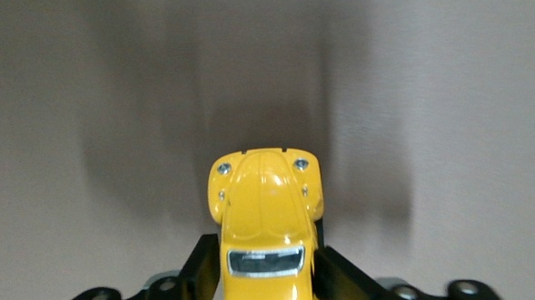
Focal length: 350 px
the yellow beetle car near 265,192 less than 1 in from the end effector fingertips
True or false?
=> False
